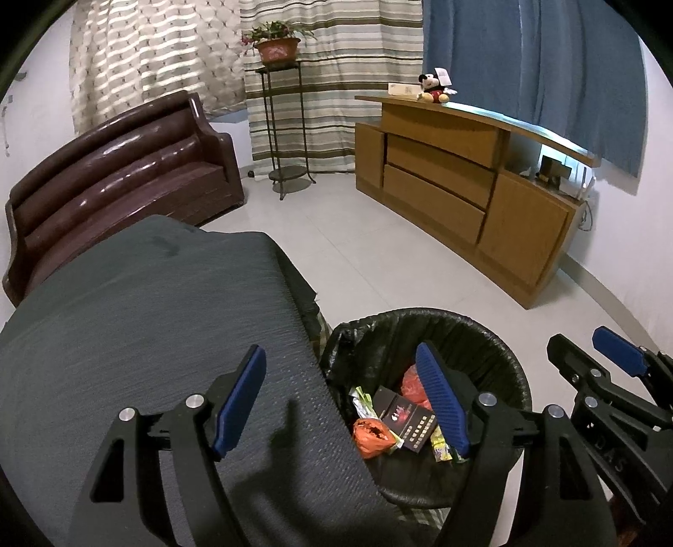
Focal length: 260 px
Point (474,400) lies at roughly 7.0 cm from the camera.
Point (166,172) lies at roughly 139.8 cm from the camera.
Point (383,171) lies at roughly 134.3 cm from the camera.
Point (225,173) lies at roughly 141.1 cm from the camera.
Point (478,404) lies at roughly 6.7 cm from the camera.
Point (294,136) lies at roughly 165.8 cm from the camera.
